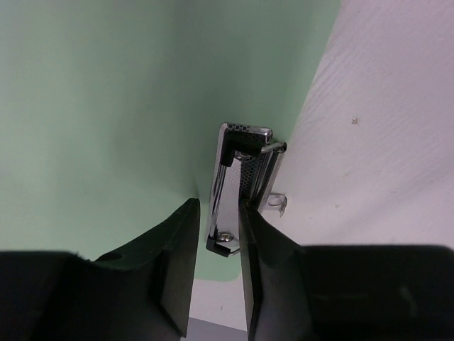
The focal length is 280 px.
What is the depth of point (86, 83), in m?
0.111
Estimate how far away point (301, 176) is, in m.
0.140
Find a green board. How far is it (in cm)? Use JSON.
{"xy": [118, 90], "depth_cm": 11.2}
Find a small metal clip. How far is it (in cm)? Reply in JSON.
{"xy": [248, 158], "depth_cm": 12.5}
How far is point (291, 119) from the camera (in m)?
0.115
